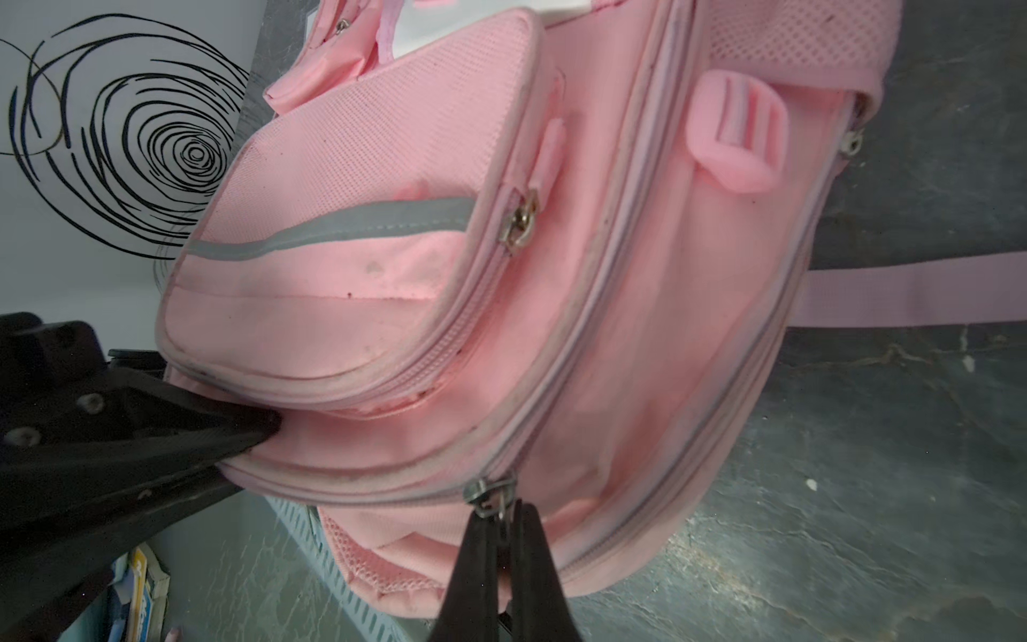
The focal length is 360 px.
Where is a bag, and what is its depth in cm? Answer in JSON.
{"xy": [490, 266], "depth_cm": 9.0}
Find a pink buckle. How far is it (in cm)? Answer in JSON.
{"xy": [736, 128], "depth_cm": 9.1}
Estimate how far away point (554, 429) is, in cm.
9.4
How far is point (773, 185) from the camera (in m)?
0.093
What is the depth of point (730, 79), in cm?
9.1
